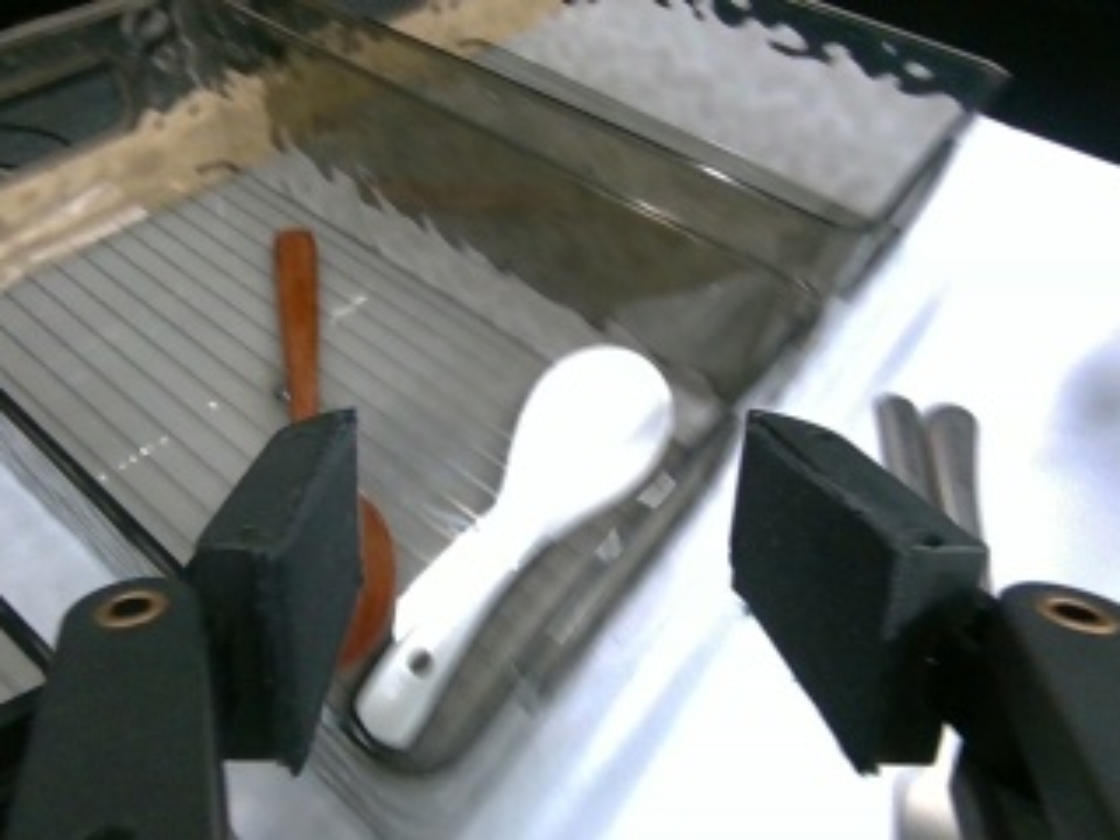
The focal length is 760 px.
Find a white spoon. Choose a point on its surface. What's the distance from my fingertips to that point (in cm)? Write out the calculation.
Where the fingertips would meet: at (547, 469), depth: about 11.4 cm
White spoon: at (593, 428), depth: about 23.0 cm
Ahead = object depth - fingertip depth = 23.0 - 11.4 = 11.6 cm
Right of the fingertips: about 2.4 cm
Down from the fingertips: about -0.5 cm
Straight-line distance = sqrt(ahead^2 + right^2 + down^2) = sqrt(11.6^2 + 2.4^2 + (-0.5)^2) = 11.9 cm
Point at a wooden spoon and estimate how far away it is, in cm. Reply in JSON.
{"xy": [295, 246], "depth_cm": 29.7}
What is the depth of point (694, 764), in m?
0.19
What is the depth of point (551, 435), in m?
0.23
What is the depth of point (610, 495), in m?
0.22
